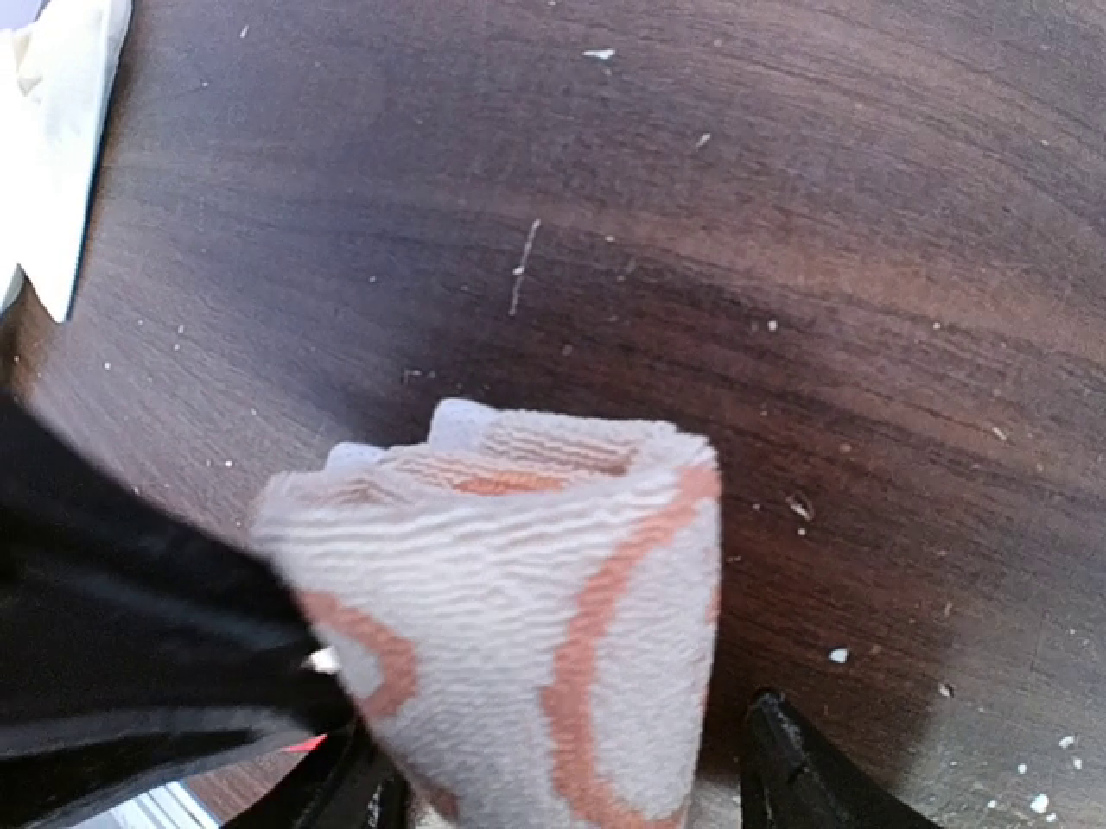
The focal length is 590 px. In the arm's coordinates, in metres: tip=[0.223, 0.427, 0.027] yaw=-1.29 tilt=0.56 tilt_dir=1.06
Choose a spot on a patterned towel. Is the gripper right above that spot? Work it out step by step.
Patterned towel: pixel (519, 605)
Going straight down, the gripper lands at: (600, 689)
Gap right in the picture ≈ 0.011 m, after correcting for the viewing angle (in raw pixels, the point is left of the landing spot)
Gap up in the picture ≈ 0.037 m
Picture right, in the arm's axes = (cos(yaw), sin(yaw)) = (cos(-1.29), sin(-1.29)) = (0.277, -0.961)
Picture up, in the arm's axes = (-sin(yaw), cos(yaw)) = (0.961, 0.277)
Move = gap right × picture right + gap up × picture up = 0.011 × (0.277, -0.961) + 0.037 × (0.961, 0.277) = (0.039, 0.000) m
Target = tip + move = (0.223, 0.427) + (0.039, 0.000) = (0.262, 0.427) m
Distance to move = √(0.039² + 0.000²) = 0.039 m
Lined up (within 0.02 m)? 0.039 ≥ 0.02, so no
